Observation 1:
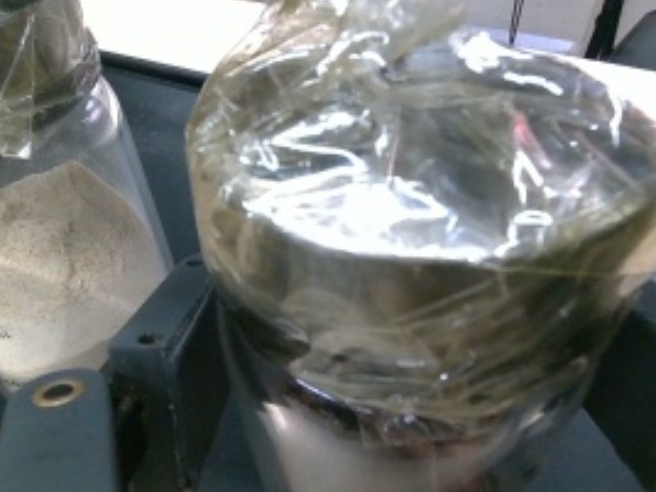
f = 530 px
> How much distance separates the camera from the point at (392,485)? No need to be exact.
Close to 79 millimeters.
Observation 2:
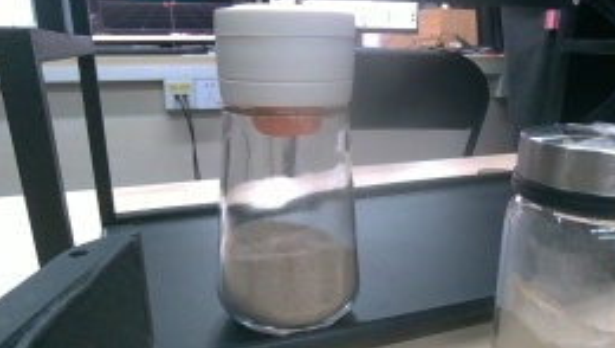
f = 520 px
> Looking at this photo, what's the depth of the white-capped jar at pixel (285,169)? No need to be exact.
About 225 millimeters from the camera.
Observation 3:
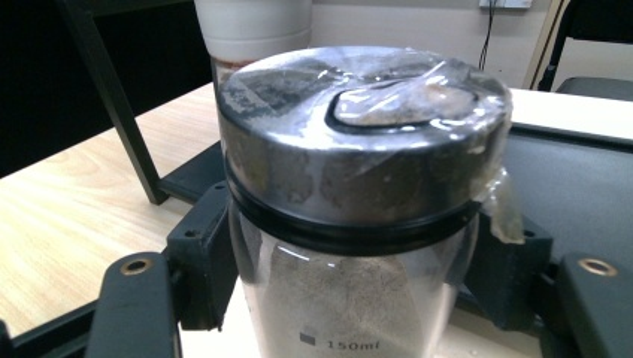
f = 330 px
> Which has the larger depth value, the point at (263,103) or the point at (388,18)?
Farther: the point at (388,18)
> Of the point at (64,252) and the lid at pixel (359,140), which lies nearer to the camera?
The lid at pixel (359,140).
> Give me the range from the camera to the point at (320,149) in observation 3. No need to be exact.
Roughly 50 millimeters.
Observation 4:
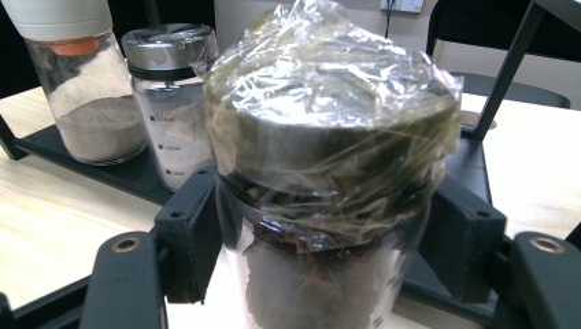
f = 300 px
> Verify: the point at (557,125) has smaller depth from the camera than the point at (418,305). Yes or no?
no
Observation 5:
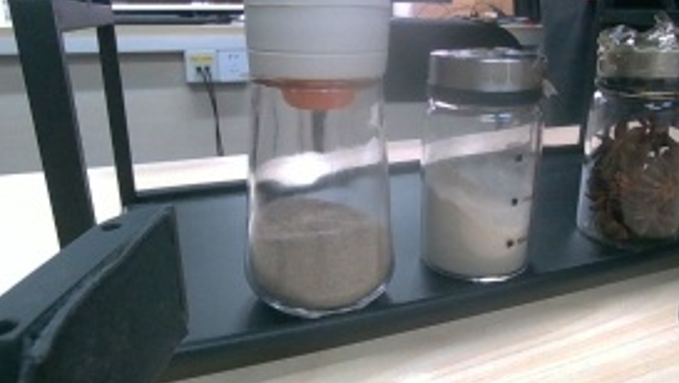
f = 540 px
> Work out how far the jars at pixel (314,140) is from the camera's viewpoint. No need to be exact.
Somewhere near 226 millimeters.
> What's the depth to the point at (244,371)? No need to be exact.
Roughly 240 millimeters from the viewpoint.
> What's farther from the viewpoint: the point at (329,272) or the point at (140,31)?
The more distant is the point at (140,31).
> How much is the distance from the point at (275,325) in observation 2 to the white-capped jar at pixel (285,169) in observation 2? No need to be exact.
Somewhere around 75 millimeters.
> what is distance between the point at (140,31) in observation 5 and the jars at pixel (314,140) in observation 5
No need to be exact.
Just about 1583 millimeters.
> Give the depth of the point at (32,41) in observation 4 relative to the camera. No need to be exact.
Roughly 244 millimeters.
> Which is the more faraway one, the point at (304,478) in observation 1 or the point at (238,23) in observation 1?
Farther: the point at (238,23) in observation 1
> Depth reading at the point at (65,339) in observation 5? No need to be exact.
The depth is 63 millimeters.
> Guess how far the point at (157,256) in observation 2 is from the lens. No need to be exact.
I'd say 360 millimeters.
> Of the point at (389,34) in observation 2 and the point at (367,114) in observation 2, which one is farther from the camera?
I'd go with the point at (389,34) in observation 2.
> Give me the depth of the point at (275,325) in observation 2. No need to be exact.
Looks like 240 millimeters.
